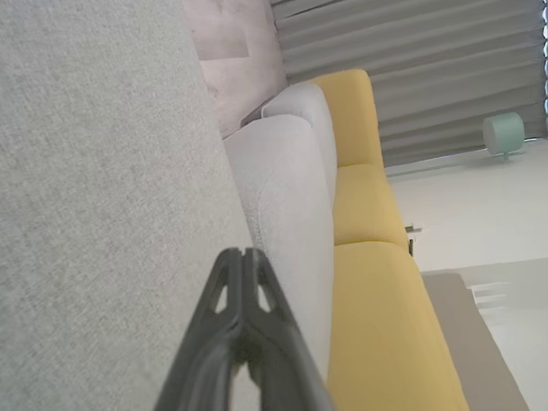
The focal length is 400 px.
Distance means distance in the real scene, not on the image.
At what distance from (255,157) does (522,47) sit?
320.8 centimetres

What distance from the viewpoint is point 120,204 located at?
19.0cm

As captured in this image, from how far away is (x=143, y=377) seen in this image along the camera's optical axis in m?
0.182

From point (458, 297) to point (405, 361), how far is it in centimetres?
82.6

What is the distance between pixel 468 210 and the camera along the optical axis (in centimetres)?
246.5

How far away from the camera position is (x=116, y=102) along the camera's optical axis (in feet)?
0.671

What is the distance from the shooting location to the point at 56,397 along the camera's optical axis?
0.134 metres

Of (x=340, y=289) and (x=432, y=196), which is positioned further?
(x=432, y=196)

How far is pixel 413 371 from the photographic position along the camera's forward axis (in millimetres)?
1003

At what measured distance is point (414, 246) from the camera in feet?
7.196

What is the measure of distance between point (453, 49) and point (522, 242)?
186.5 cm

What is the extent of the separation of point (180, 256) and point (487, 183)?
295.1 centimetres

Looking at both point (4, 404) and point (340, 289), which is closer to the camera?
point (4, 404)

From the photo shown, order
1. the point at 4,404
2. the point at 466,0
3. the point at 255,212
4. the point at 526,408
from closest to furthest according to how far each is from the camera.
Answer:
the point at 4,404 < the point at 255,212 < the point at 526,408 < the point at 466,0

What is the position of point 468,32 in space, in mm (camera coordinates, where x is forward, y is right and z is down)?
(3192, 1469, -1310)

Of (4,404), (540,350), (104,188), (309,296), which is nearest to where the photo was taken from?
(4,404)

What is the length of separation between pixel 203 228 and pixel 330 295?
2.942 ft

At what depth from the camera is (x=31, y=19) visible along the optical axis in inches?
6.20

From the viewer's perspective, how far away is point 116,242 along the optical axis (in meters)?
0.181

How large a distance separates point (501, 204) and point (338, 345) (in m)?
1.796

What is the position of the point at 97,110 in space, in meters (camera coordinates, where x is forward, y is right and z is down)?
(0.188, -0.085, -0.046)

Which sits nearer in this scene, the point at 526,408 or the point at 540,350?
the point at 526,408

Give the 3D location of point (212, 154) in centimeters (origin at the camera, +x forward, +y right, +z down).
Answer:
(34.3, -5.3, -4.4)
